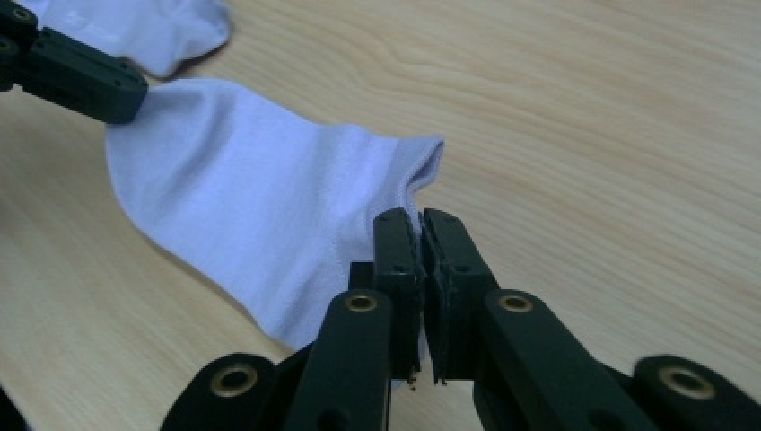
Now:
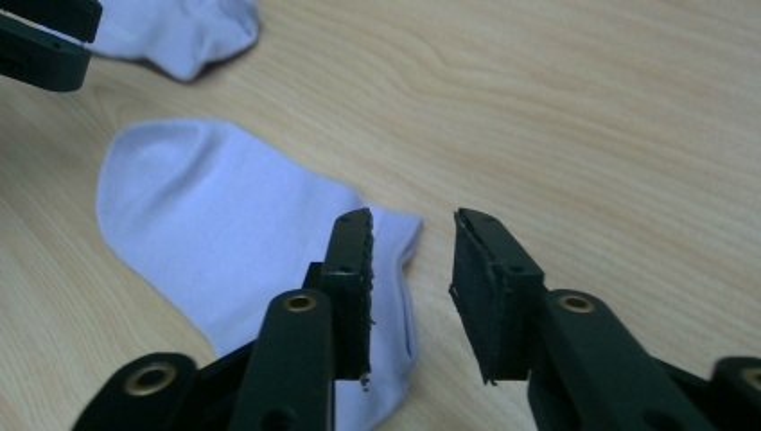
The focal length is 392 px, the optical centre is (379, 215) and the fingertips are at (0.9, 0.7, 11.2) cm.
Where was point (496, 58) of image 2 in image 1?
[442, 53]
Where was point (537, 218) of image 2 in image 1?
[468, 194]
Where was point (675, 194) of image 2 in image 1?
[588, 172]
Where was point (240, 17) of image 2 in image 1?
[213, 18]
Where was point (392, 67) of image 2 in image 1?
[349, 63]
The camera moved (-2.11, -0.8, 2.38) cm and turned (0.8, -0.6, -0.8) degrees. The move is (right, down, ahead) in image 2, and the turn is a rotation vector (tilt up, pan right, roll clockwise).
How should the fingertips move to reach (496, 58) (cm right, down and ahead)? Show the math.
Match in image 1: (442, 53)
Lens distortion: small
Without the rotation = (442, 53) rotated by (-0.8, 0.6, 0.8) degrees = (448, 60)
Shift in x = 448 − 496 = -48 px
Pixels from centre = 448 − 379 = 69 px
Depth = (focal length × move right − pixels from centre × move ahead) / shift = (392 × (-2.11) − 69 × 2.38) / (-48) = (-827.12 − 164.22) / (-48) = -991.34 / (-48) = 20.7 cm
Right of the camera = (x − centre x) × depth / focal length = (496 − 379) × 20.7 / 392 = 6.2 cm
Down from the camera = (y − centre y) × depth / focal length = (58 − 215) × 20.7 / 392 = -8.3 cm
Offset = (right, down, depth) − fingertips = (6.2, -8.3, 20.7) − (0.9, 0.7, 11.2) = (5.3, -9.0, 9.5) cm
Between the fingers? no
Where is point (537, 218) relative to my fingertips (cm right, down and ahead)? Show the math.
Match in image 1: (468, 194)
Lens distortion: small
Without the rotation = (468, 194) rotated by (-0.8, 0.6, 0.8) degrees = (473, 201)
Shift in x = 473 − 537 = -64 px
Pixels from centre = 473 − 379 = 94 px
Depth = (focal length × move right − pixels from centre × move ahead) / shift = (392 × (-2.11) − 94 × 2.38) / (-64) = (-827.12 − 223.72) / (-64) = -1050.84 / (-64) = 16.4 cm
Right of the camera = (x − centre x) × depth / focal length = (537 − 379) × 16.4 / 392 = 6.6 cm
Down from the camera = (y − centre y) × depth / focal length = (218 − 215) × 16.4 / 392 = 0.1 cm
Offset = (right, down, depth) − fingertips = (6.6, 0.1, 16.4) − (0.9, 0.7, 11.2) = (5.7, -0.6, 5.2) cm
Between the fingers? no
